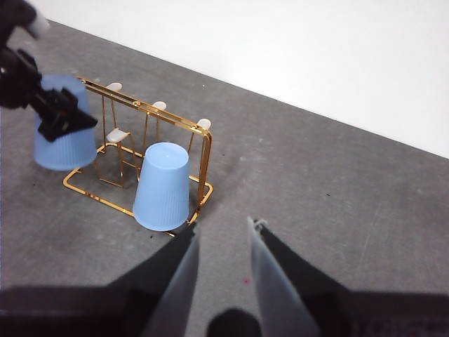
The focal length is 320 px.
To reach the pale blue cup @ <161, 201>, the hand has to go left.
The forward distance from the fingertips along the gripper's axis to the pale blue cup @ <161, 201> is 9.9 in.
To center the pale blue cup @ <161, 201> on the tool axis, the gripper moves 3.5 in left and 4.7 in down.
